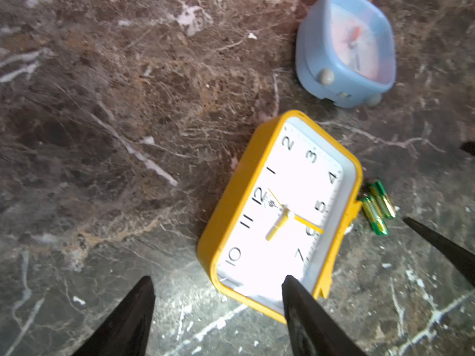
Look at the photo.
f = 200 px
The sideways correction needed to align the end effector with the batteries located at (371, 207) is 6.9 inches right.
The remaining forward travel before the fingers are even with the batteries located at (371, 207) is 4.8 inches.
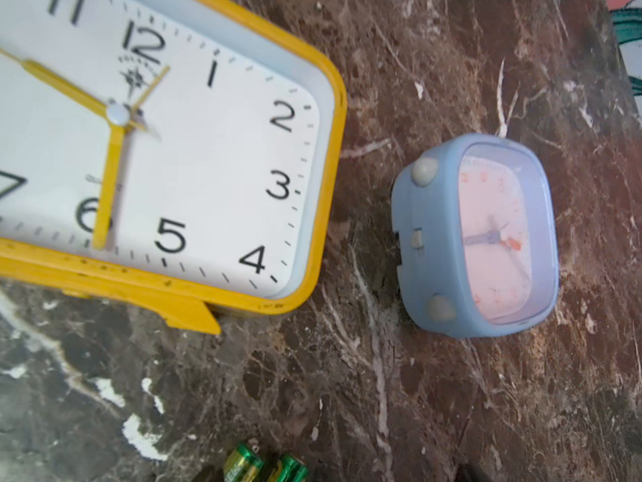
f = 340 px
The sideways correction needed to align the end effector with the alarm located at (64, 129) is 3.3 inches left.
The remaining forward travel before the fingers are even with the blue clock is 3.7 inches.
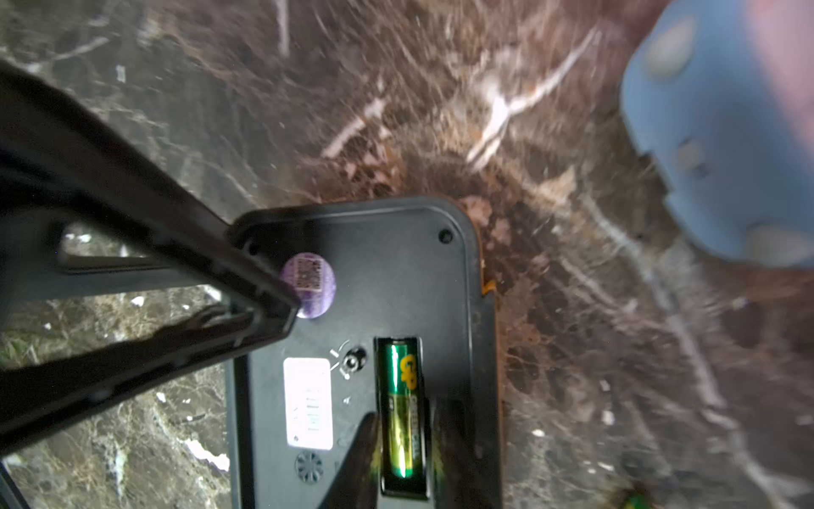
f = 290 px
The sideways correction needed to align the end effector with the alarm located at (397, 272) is 0.1 inches left.
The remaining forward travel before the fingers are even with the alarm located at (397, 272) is 1.0 inches.
